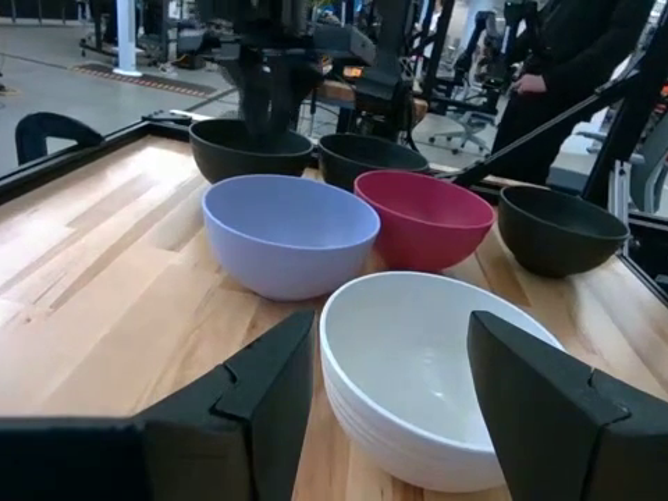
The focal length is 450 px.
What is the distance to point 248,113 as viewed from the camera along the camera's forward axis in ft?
1.43

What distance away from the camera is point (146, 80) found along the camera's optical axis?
16.041 ft

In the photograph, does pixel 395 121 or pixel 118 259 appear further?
pixel 395 121

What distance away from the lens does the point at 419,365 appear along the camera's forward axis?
12.69 inches

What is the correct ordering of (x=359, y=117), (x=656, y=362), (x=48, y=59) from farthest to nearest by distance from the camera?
(x=48, y=59)
(x=359, y=117)
(x=656, y=362)

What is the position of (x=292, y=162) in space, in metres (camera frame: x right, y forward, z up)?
(-0.048, 0.545, 0.106)

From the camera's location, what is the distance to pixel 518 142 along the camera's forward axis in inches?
27.34

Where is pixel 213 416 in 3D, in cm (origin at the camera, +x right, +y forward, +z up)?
(-1.6, 6.0, -2.2)

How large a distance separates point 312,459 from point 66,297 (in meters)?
0.23

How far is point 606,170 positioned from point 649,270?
0.674 feet

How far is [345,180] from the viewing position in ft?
1.83

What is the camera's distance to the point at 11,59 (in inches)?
177.22

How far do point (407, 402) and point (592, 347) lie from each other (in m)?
0.22

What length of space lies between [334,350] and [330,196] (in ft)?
0.67

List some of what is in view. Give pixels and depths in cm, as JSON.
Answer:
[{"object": "cream bowl", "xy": [429, 369], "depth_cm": 32.1}]

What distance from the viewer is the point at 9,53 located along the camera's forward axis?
178.65 inches

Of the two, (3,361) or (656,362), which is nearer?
(3,361)

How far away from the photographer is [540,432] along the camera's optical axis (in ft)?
0.24
